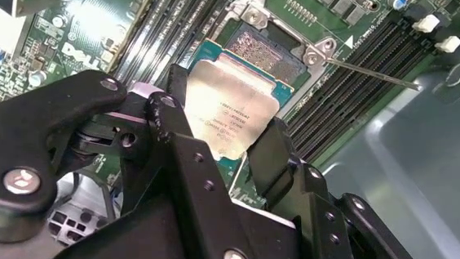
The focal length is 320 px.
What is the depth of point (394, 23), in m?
0.192
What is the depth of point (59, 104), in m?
0.085
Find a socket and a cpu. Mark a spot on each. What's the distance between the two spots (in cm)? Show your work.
Socket: pixel (269, 53), depth ≈ 20.5 cm
Cpu: pixel (232, 114), depth ≈ 14.5 cm
Gap in the image plane ≈ 5.0 cm
Depth gap = 20.5 - 14.5 = 6.0 cm
Total distance = sqrt(gap in the image plane^2 + depth gap^2) = sqrt(5.0^2 + 6.0^2) = 7.8 cm
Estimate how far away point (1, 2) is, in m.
0.133
